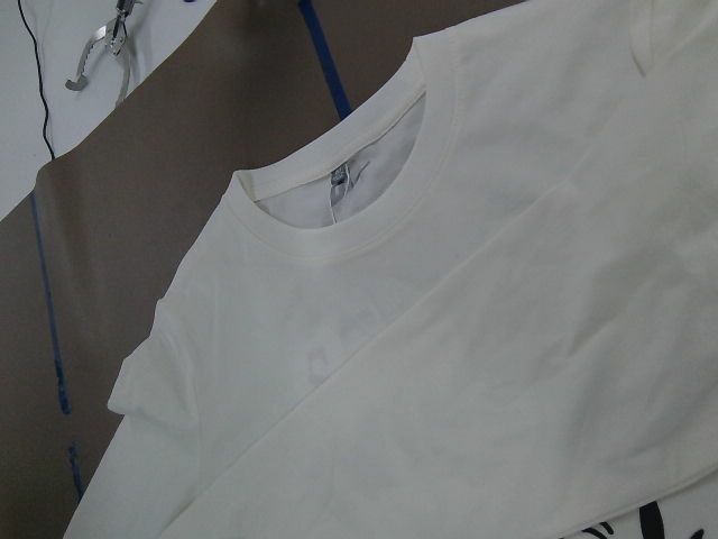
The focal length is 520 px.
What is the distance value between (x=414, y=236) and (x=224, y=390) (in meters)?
0.193

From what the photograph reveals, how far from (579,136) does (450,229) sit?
8.6cm

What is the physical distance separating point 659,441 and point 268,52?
36.4 centimetres

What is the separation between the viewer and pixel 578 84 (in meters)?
0.279

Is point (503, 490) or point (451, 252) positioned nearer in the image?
point (503, 490)

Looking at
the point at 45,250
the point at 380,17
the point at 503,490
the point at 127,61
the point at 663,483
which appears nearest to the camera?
the point at 663,483

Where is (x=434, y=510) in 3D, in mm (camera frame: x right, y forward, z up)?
(43, 300, -140)

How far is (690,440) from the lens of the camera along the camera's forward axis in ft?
0.767

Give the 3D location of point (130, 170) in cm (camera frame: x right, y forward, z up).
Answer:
(-21.6, 48.8, 9.2)

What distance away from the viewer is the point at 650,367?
0.809ft

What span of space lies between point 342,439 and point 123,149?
348 mm

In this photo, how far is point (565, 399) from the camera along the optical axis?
266 mm

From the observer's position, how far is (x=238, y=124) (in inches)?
16.35

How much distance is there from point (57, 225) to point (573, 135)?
512 mm

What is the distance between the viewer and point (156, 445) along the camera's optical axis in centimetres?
43.7

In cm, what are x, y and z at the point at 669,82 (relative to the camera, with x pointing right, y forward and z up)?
(15.0, 25.1, 9.0)

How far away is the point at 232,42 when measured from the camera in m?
0.426

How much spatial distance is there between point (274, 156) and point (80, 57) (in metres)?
0.508

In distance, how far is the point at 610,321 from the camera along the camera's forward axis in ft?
0.848

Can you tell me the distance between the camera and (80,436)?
1.637ft

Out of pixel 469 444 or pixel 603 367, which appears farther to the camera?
pixel 469 444

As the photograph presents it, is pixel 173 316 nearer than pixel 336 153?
No

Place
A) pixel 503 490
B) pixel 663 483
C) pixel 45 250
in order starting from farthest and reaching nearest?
1. pixel 45 250
2. pixel 503 490
3. pixel 663 483
